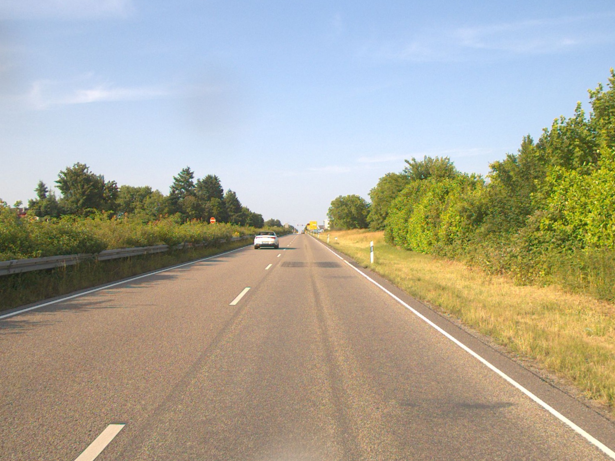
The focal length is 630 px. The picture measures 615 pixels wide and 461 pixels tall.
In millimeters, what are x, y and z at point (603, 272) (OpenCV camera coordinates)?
(7247, 981, 15442)

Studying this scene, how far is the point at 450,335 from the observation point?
937 centimetres

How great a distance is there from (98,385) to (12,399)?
0.82 m

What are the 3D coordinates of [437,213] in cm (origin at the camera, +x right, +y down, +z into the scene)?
(716, -90, 3487)

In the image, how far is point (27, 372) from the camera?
6746 mm

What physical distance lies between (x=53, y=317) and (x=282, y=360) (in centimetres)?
525

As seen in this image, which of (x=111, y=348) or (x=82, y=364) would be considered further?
(x=111, y=348)

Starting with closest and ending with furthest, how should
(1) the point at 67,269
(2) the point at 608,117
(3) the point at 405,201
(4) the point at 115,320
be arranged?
1. (4) the point at 115,320
2. (1) the point at 67,269
3. (2) the point at 608,117
4. (3) the point at 405,201

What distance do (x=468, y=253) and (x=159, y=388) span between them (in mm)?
21980

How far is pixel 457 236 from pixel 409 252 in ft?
33.9

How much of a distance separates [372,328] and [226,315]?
2.84 metres

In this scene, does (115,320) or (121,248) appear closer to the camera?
(115,320)

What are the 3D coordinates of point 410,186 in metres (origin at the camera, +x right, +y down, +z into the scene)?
(7.21, -2.97, 44.28)

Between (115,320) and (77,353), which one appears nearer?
(77,353)

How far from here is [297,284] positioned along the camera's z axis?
59.1 ft

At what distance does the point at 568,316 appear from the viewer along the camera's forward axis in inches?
446

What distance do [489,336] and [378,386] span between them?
4194 millimetres

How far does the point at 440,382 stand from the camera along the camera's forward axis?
6.47 meters

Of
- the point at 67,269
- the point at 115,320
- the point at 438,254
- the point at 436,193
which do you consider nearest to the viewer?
the point at 115,320

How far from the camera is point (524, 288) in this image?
18.4m

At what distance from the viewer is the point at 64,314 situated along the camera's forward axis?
11402 mm

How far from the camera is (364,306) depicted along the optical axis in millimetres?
12996

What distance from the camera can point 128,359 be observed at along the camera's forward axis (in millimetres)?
7548
